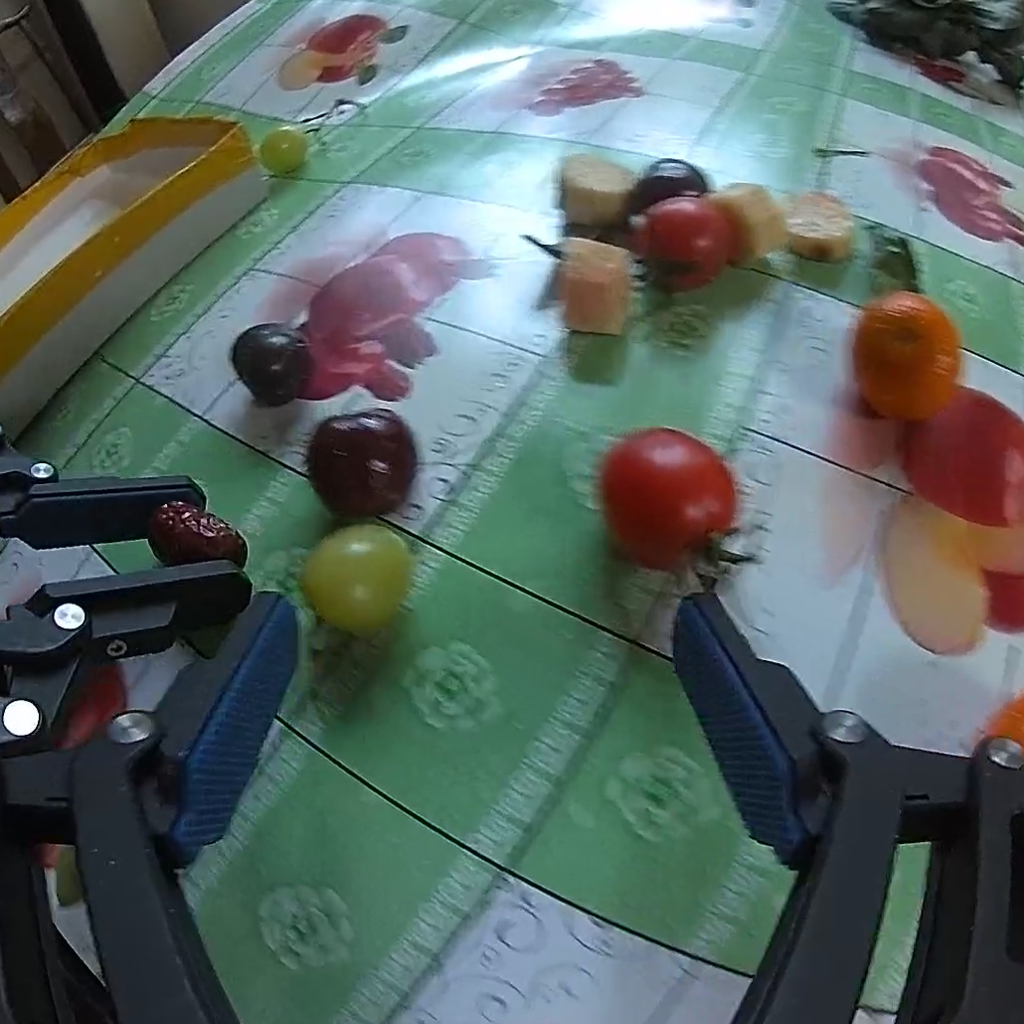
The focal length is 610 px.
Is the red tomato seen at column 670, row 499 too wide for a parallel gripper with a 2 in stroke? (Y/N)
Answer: N.
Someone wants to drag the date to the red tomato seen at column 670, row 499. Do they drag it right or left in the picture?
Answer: right
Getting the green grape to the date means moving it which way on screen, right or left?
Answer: left
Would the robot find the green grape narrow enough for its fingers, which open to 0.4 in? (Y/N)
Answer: N.
